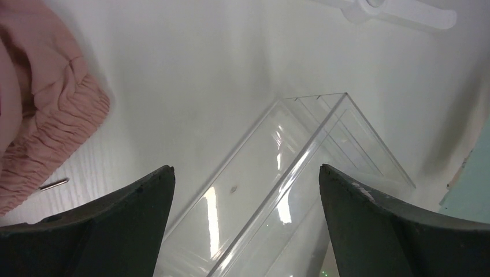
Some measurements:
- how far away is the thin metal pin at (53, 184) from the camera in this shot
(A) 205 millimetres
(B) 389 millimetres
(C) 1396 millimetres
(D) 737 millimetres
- (A)
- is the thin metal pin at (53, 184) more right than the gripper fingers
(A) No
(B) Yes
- (A)
